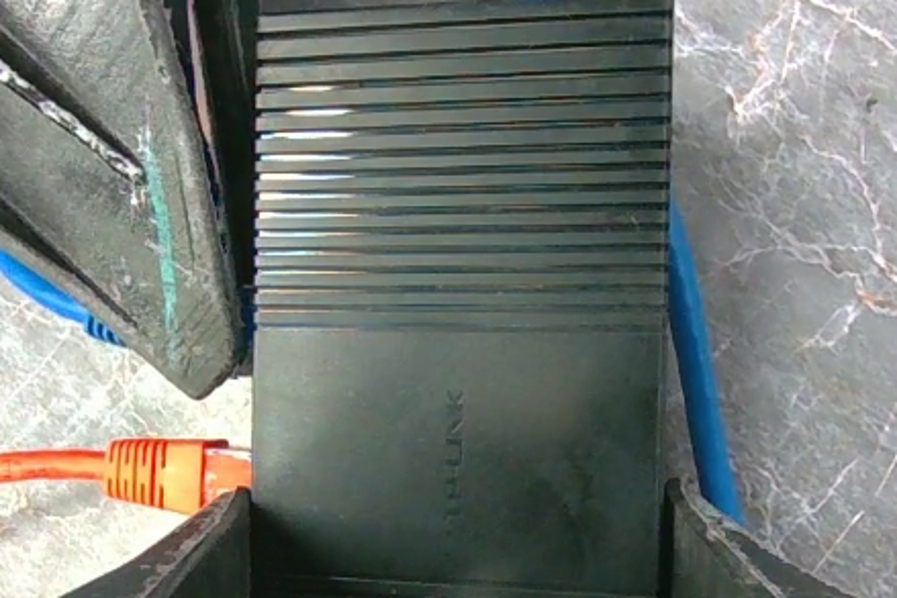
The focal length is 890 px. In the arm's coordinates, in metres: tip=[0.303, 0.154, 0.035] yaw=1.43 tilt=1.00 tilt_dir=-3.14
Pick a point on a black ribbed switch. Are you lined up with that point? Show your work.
Black ribbed switch: at (456, 407)
Going straight down, the gripper lands at: (460, 508)
Gap right in the image ~ 0.003 m
Gap up in the image ~ 0.016 m
Image right, in the arm's axes = (cos(yaw), sin(yaw)) = (cos(1.43), sin(1.43)) = (0.140, 0.990)
Image up, in the arm's axes = (-sin(yaw), cos(yaw)) = (-0.990, 0.140)
Move = gap right * image right + gap up * image up = 0.003 * (0.140, 0.990) + 0.016 * (-0.990, 0.140) = (-0.015, 0.005) m
Goal = tip + move = (0.303, 0.154) + (-0.015, 0.005) = (0.288, 0.159) m
Distance to move = sqrt((-0.015)**2 + 0.005**2) = 0.016 m
Lined up (within 0.02 m)? 0.016 < 0.02, so yes
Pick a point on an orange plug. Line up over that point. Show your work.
Orange plug: at (164, 470)
Going straight down, the gripper lands at: (460, 508)
Gap right in the image ~ -0.052 m
Gap up in the image ~ 0.007 m
Image right, in the arm's axes = (cos(yaw), sin(yaw)) = (cos(1.43), sin(1.43)) = (0.140, 0.990)
Image up, in the arm's axes = (-sin(yaw), cos(yaw)) = (-0.990, 0.140)
Move = gap right * image right + gap up * image up = -0.052 * (0.140, 0.990) + 0.007 * (-0.990, 0.140) = (-0.014, -0.050) m
Goal = tip + move = (0.303, 0.154) + (-0.014, -0.050) = (0.289, 0.104) m
Distance to move = sqrt((-0.014)**2 + (-0.050)**2) = 0.052 m
Lined up to begin with (within 0.02 m)? 0.052 >= 0.02, so no
